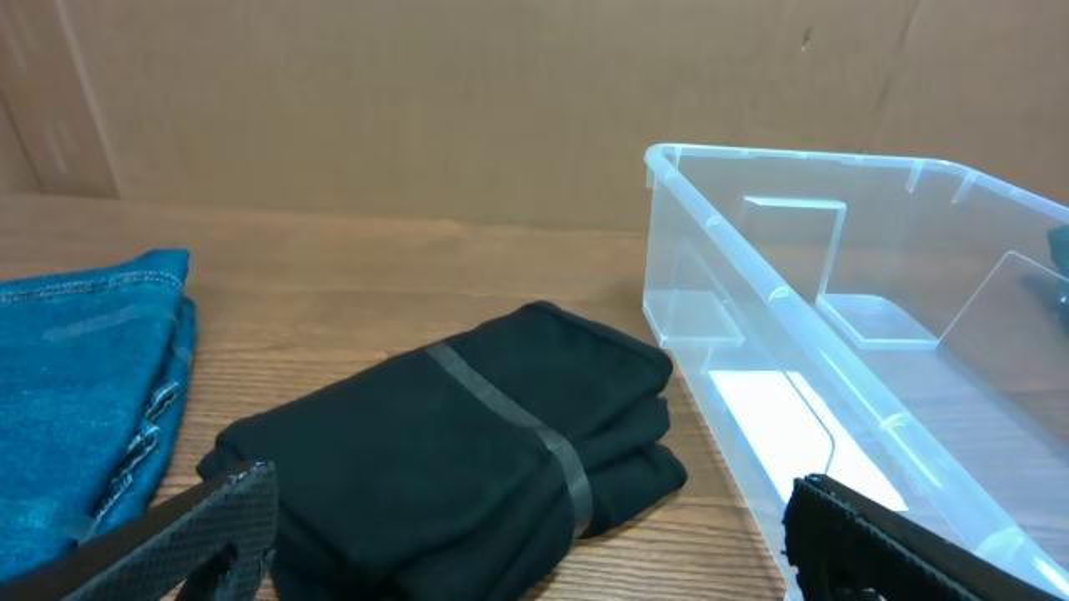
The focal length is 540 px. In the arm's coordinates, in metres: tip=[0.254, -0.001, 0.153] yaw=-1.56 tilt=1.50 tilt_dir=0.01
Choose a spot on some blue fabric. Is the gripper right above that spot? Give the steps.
Blue fabric: at (97, 324)
Spot straight below the gripper: below the picture
Offset right in the picture ≈ -0.258 m
Offset up in the picture ≈ 0.207 m
Picture right, in the arm's axes = (cos(yaw), sin(yaw)) = (cos(-1.56), sin(-1.56)) = (0.011, -1.000)
Picture up, in the arm's axes = (-sin(yaw), cos(yaw)) = (1.000, 0.011)
Move = offset right × picture right + offset up × picture up = -0.258 × (0.011, -1.000) + 0.207 × (1.000, 0.011) = (0.204, 0.260) m
Goal = tip + move = (0.254, -0.001) + (0.204, 0.260) = (0.458, 0.259) m
Length of the move = √(0.204² + 0.260²) = 0.330 m
Lined up (within 0.02 m)? 0.330 ≥ 0.02, so no
